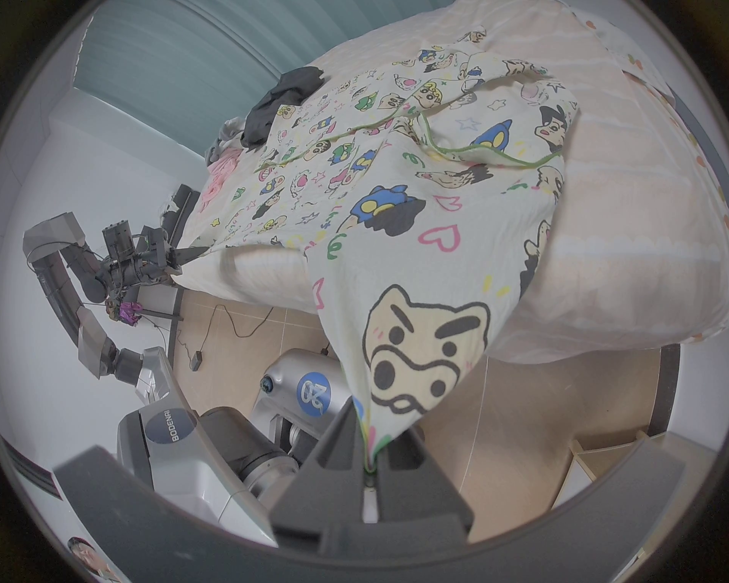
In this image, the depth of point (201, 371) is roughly 1274 mm.
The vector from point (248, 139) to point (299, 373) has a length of 668 mm.
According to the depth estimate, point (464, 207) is 115 mm from the camera.
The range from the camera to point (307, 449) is 411 mm.
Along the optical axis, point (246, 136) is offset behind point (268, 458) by 214 mm.
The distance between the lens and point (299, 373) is 424 mm.
